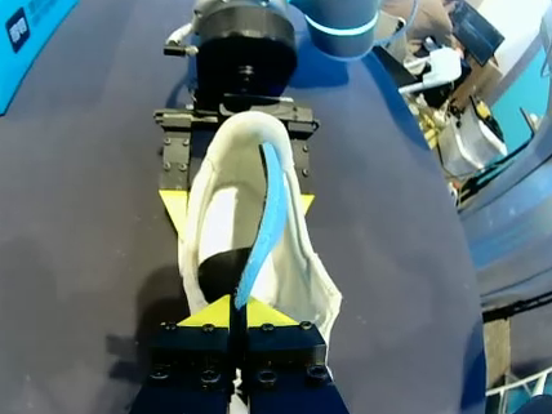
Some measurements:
Q: Of the two, the spot at column 134, row 123 and the spot at column 299, row 266, which is closest to the camera?
A: The spot at column 299, row 266 is closest.
Q: how far apart the spot at column 299, row 266 and the spot at column 236, row 125
Report lengths in cm.
A: Roughly 8.4 centimetres in a straight line.
Q: Does the camera see the spot at column 412, row 205 at a greater distance than the spot at column 297, row 152? True or false?
A: true
Q: Please compute the straight-line distance between the spot at column 134, row 123 and the spot at column 92, row 3. Report lengths in cm.
A: Roughly 38.5 centimetres.
Q: Let me know how far beyond the spot at column 236, row 125 the spot at column 92, row 3 sits along the viewing direction. Report lengths in cm.
A: Something like 19.1 centimetres.
Q: Please report the distance between the lens and the spot at column 83, row 248. Report lengths in cm.
A: 18.9 centimetres from the camera.
Q: Estimate, in the real 3D scene, the distance from the spot at column 83, row 248 to the spot at column 297, row 152. Report lengths in cm.
A: My estimate is 20.0 centimetres.
